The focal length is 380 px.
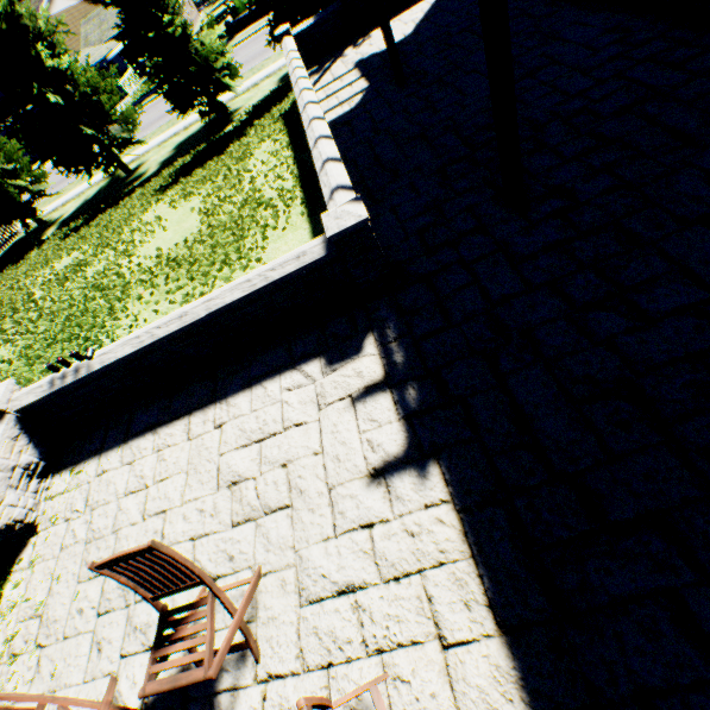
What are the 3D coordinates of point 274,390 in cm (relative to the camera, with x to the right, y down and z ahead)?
(-90, 39, 424)

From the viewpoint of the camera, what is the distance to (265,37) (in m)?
23.3

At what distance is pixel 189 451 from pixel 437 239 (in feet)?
12.3

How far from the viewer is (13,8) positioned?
42.1 ft

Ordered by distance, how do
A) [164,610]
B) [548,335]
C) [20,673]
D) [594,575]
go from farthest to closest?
[20,673], [548,335], [164,610], [594,575]

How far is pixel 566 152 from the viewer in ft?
14.5

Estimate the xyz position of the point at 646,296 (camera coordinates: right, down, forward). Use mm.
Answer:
(2385, -480, 3123)

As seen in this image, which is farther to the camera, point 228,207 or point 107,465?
point 228,207

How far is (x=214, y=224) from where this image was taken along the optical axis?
763 centimetres

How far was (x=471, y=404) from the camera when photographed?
3224 millimetres

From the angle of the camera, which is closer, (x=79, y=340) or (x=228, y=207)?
(x=79, y=340)

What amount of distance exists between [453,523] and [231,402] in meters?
2.77

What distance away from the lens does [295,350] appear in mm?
4459

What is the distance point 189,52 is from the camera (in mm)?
14985

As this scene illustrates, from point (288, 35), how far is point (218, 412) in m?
11.0

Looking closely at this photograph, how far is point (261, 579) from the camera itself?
10.3 feet

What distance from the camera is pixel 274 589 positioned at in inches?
120

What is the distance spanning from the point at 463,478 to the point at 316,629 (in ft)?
4.96

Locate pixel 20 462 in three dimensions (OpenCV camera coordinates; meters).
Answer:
(-4.13, 1.32, 4.70)

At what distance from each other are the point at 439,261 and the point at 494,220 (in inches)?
30.4

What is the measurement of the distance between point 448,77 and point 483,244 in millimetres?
4536

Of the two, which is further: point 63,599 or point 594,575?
point 63,599

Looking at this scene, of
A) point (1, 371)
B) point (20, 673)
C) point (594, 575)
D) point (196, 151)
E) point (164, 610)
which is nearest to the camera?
point (594, 575)
